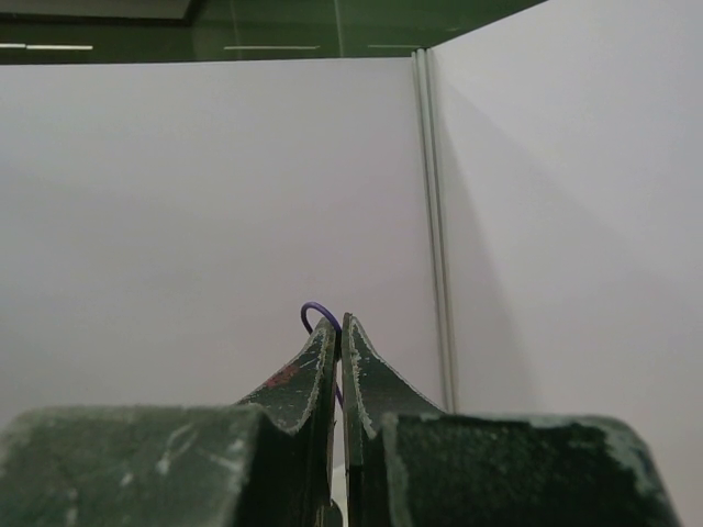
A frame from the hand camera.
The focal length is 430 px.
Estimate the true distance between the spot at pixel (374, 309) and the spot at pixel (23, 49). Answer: 2437 millimetres
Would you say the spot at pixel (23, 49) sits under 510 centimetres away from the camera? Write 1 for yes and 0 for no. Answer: 1
